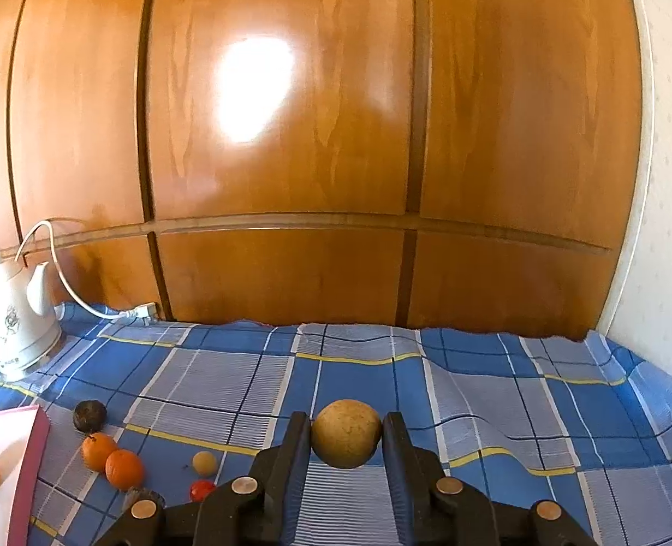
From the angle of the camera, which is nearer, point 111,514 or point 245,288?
point 111,514

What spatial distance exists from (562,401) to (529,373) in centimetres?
6.4

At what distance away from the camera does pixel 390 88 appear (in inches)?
15.10

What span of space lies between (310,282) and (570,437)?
1.338ft

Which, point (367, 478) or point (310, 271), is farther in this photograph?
point (310, 271)

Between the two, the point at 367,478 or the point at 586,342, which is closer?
the point at 367,478

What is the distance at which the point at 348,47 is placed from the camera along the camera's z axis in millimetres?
365

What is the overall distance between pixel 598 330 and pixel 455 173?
1.358 ft

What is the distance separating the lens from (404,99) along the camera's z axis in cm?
38.8

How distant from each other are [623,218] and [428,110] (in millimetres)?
380

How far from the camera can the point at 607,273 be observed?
455 millimetres

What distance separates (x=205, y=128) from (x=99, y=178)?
211mm

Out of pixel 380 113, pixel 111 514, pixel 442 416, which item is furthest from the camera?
pixel 380 113

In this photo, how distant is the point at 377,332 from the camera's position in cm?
47.4

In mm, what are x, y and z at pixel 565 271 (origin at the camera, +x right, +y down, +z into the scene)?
(374, -18, 460)

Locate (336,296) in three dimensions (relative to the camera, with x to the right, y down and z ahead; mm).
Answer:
(1, 35, 500)

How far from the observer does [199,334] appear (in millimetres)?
465

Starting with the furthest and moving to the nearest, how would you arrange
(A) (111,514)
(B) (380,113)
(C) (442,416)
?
(B) (380,113) → (C) (442,416) → (A) (111,514)

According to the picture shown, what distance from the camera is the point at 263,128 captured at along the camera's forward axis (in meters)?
0.412

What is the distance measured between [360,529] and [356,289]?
0.336 m

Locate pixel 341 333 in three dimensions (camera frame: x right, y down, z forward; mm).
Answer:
(8, 86, 475)

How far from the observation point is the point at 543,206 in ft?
1.395

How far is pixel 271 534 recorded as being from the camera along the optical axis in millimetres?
57
